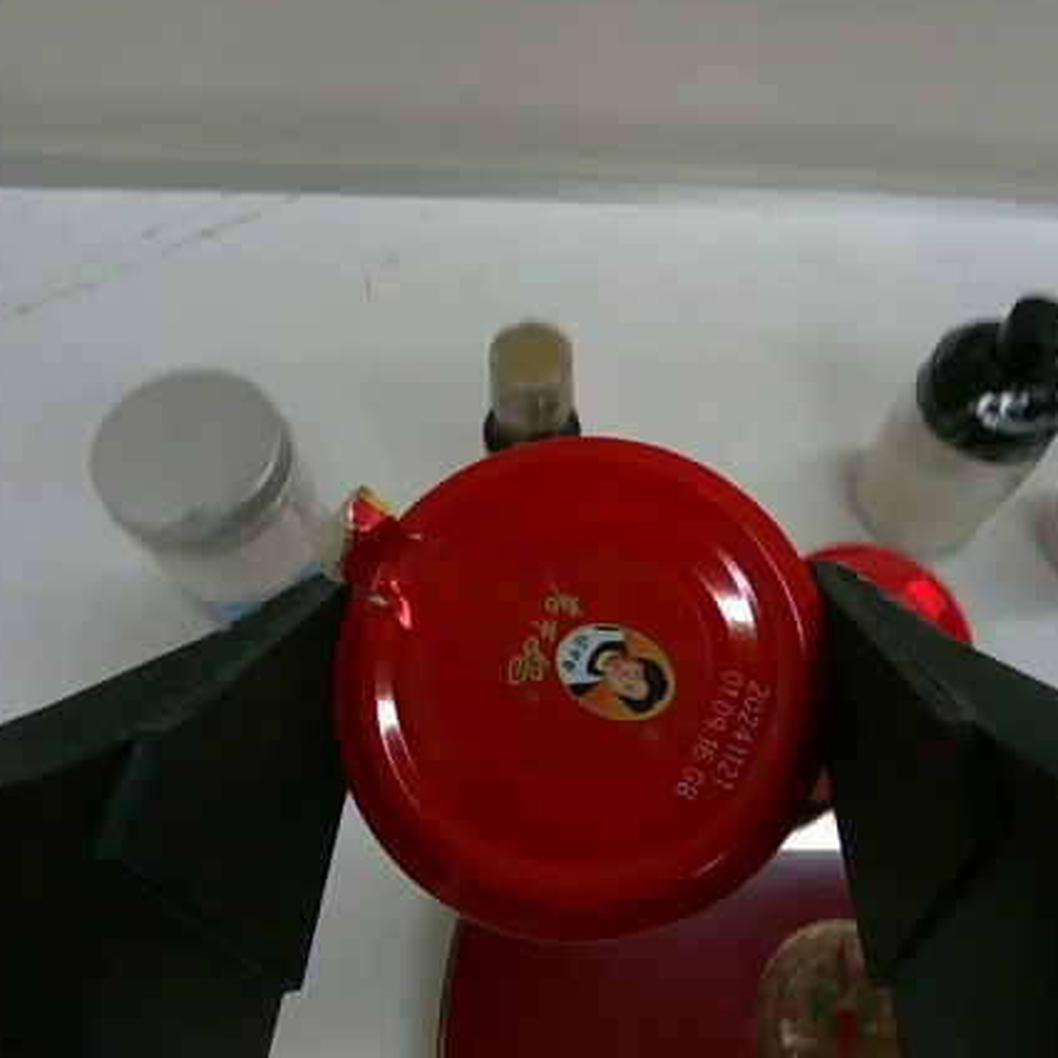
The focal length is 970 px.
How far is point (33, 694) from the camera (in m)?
0.403
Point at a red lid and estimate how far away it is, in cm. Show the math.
Location: (579, 696)
Edges: (579, 440), (579, 940)
Size in the image = 940 − 440 = 500 px
True size ≈ 6.4 cm
Distance from the camera = focal length × true size ÷ size in the image = 970 × 6.4 ÷ 500 = 12.4 cm
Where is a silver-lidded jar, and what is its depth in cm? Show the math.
Location: (199, 473)
Edges: (130, 535), (291, 441)
Size in the image = √((291 − 130)² + (535 − 441)²) = 186 px
True size ≈ 5.4 cm
Distance from the camera = focal length × true size ÷ size in the image = 970 × 5.4 ÷ 186 = 28.2 cm
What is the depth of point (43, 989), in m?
0.065
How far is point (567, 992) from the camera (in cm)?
36.3
